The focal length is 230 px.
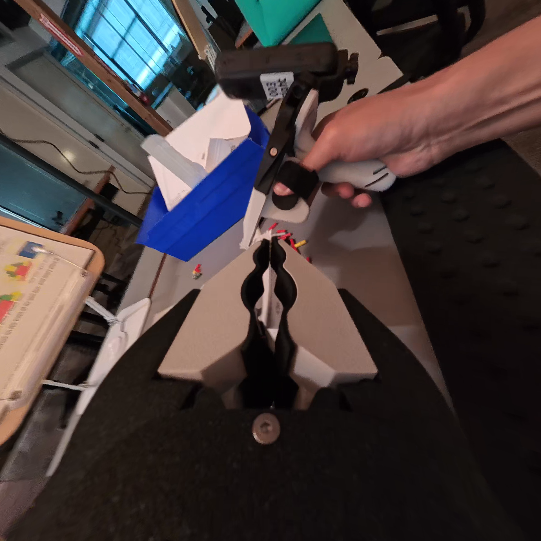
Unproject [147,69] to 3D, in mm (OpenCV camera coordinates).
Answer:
(-2517, -4110, 4634)

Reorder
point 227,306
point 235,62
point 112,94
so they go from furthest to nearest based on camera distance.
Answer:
point 112,94
point 235,62
point 227,306

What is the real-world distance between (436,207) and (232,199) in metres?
0.295

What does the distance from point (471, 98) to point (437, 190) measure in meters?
0.067

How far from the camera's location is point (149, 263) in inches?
24.71

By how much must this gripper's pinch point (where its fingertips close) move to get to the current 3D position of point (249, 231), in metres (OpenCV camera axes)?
(-0.022, -0.027, 0.087)

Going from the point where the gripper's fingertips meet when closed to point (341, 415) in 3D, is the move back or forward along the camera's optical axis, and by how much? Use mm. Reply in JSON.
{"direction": "back", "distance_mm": 101}

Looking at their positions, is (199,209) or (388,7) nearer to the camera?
(199,209)

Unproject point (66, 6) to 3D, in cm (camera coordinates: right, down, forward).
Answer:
(-327.5, -423.2, 363.6)

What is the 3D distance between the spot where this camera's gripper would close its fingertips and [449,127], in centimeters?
16.0

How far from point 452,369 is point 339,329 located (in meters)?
0.122

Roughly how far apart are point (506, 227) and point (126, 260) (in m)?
3.923

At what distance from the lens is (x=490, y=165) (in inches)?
7.15

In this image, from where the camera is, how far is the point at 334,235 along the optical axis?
0.898 feet

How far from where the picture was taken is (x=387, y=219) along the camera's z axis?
9.47 inches

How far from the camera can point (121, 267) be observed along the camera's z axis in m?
3.300

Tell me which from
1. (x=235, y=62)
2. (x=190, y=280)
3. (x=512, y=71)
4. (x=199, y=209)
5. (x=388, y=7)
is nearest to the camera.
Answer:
(x=512, y=71)

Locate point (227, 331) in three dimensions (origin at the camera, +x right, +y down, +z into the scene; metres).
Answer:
(-0.015, 0.021, 0.078)

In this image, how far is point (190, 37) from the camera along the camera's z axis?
0.997 m

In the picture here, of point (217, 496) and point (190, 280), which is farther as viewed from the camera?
point (190, 280)

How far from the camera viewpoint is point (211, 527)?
3.8 cm

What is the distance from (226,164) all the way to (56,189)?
4.572 metres

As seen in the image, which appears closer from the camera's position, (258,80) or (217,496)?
(217,496)

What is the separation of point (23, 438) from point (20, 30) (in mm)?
6066

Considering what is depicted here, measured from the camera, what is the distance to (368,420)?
0.168 ft

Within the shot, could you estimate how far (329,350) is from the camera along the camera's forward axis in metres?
0.071

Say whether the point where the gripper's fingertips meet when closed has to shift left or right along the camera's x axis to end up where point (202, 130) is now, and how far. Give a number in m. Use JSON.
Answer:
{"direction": "left", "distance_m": 0.139}
